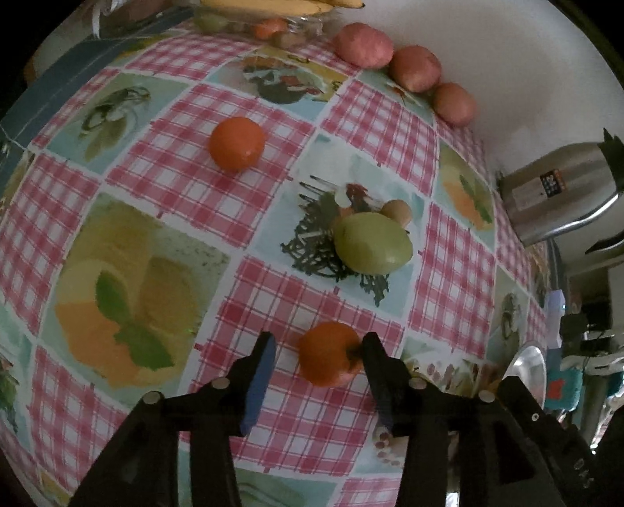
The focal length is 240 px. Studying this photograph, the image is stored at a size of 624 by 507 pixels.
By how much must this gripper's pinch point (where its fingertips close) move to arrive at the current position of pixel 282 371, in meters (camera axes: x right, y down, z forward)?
(-0.019, 0.022, 0.001)

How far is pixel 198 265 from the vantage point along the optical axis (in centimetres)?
12.6

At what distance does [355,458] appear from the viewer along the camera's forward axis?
13.3cm

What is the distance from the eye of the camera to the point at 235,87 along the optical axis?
15.5 cm

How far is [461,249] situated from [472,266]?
0.024m

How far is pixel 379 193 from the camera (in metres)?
0.181

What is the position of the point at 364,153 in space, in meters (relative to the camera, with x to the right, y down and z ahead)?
(0.041, -0.104, 0.184)

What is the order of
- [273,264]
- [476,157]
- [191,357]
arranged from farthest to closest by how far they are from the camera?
1. [476,157]
2. [273,264]
3. [191,357]

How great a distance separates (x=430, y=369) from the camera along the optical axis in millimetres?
167

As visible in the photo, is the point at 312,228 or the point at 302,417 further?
the point at 312,228

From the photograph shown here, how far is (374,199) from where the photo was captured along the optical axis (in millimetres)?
178

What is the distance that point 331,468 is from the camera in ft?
0.411

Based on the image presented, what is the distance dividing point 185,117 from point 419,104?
291 millimetres

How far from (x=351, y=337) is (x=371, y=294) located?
43 mm

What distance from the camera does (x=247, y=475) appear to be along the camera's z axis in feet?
0.350

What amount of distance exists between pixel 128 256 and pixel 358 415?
0.179 meters

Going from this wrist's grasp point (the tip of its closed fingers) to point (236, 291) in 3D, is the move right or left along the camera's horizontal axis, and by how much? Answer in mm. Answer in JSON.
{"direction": "left", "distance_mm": 45}

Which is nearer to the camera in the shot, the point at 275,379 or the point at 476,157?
the point at 275,379

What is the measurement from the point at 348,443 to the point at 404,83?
408 mm

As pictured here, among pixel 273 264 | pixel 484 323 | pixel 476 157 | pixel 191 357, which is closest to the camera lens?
pixel 191 357

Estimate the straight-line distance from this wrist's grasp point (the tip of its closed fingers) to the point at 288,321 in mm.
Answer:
19

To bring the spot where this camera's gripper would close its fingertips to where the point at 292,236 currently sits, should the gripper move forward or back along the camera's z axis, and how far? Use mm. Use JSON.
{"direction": "forward", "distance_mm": 19}

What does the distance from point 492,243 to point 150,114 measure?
14.80 inches

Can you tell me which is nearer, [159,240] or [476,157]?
[159,240]

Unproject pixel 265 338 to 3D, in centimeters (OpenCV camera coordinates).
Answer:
(-2.3, 2.9, 10.5)

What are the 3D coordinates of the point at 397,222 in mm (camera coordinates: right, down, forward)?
(57, -37, 159)

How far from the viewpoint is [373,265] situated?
5.34 inches
